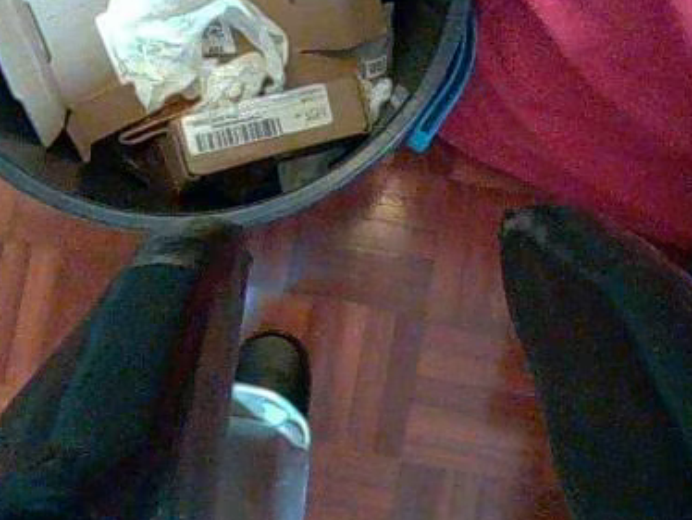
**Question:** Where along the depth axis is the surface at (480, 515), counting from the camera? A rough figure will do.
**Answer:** Around 66 cm.

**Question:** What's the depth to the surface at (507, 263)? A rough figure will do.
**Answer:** Around 11 cm.

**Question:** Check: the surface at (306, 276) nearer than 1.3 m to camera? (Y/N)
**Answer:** Y.

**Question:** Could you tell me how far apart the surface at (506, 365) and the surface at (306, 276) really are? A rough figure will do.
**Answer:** Around 19 cm.

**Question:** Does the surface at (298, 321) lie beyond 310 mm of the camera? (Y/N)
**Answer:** Y.

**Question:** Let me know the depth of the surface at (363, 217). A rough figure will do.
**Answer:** Around 65 cm.

